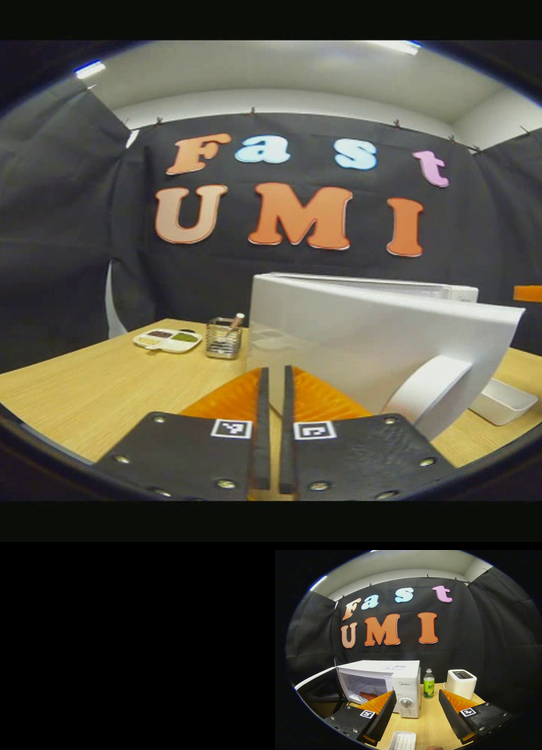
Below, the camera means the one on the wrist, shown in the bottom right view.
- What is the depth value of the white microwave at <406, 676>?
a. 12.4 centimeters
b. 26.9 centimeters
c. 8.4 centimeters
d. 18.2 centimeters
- b
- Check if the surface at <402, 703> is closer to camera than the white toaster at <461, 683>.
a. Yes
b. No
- a
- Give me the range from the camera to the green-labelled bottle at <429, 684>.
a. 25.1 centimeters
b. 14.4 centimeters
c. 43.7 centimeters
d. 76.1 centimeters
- c
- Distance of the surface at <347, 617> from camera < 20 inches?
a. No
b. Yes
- a
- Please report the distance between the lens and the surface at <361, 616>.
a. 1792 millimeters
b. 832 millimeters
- b
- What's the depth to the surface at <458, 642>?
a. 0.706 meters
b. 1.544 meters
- a
